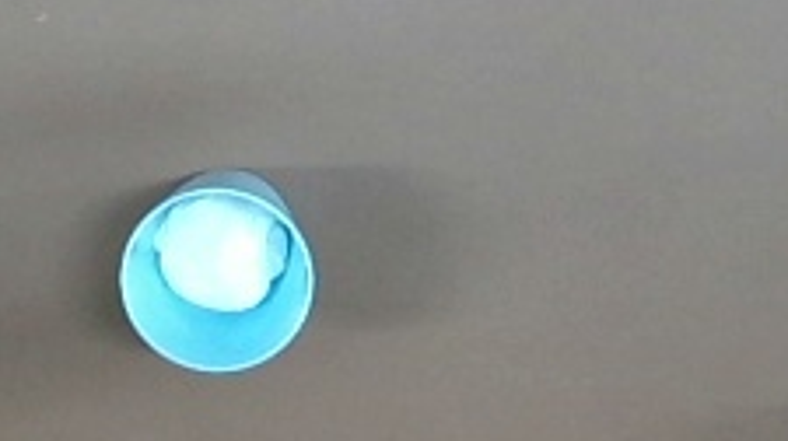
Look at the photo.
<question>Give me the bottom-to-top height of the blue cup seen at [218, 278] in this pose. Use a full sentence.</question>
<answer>As it sits, the blue cup seen at [218, 278] is 41 millimetres tall.</answer>
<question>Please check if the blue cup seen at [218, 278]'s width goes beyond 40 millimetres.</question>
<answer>Yes</answer>
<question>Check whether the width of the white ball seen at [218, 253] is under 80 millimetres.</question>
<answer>Yes</answer>
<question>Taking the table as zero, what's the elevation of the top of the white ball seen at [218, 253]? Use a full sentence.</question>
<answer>The top of the white ball seen at [218, 253] is 26 millimetres above the table.</answer>
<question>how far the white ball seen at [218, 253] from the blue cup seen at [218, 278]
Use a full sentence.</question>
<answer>The 3D distance between the white ball seen at [218, 253] and the blue cup seen at [218, 278] comes to 11 millimetres.</answer>
